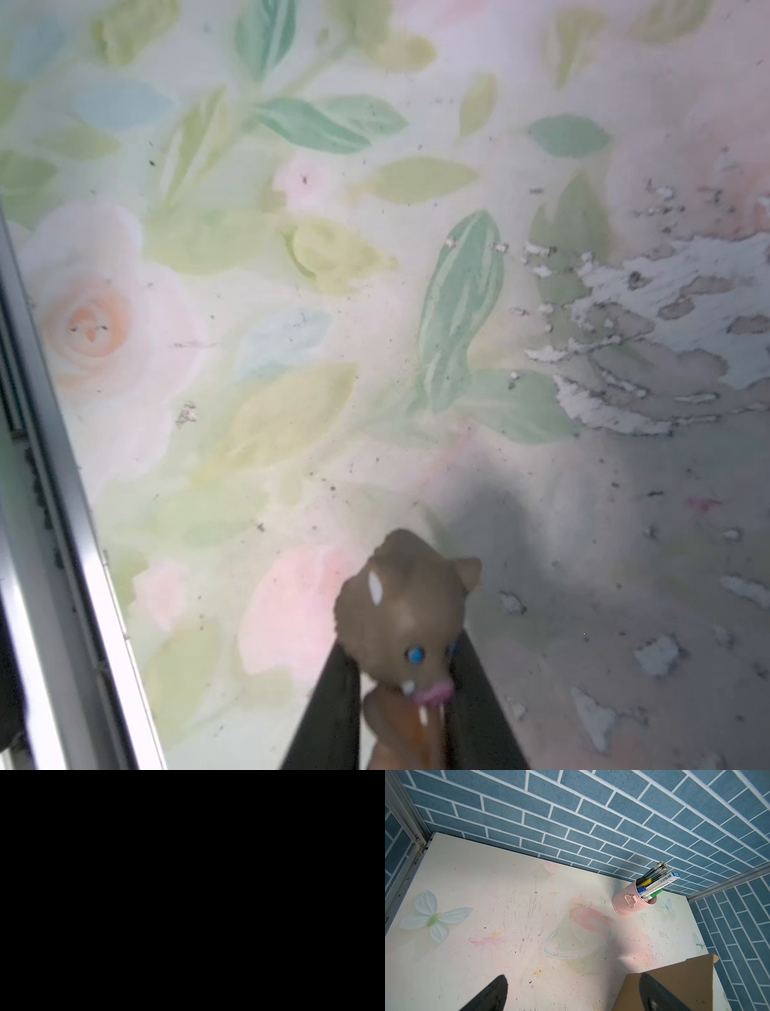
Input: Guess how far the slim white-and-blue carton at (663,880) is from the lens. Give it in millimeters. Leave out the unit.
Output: 390
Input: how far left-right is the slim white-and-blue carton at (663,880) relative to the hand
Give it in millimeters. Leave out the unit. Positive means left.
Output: -268
